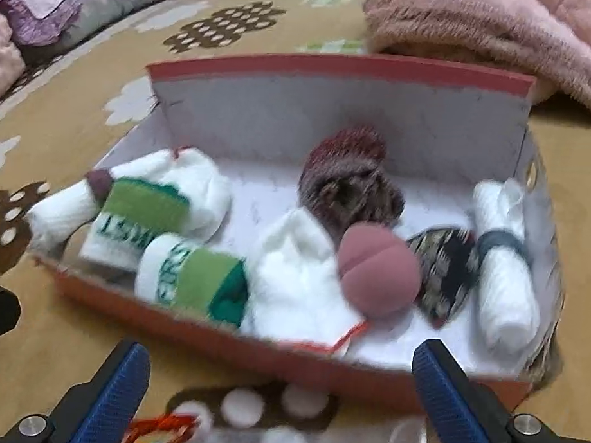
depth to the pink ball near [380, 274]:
17.5cm
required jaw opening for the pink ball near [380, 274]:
3.8cm
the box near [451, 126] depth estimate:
22.2cm
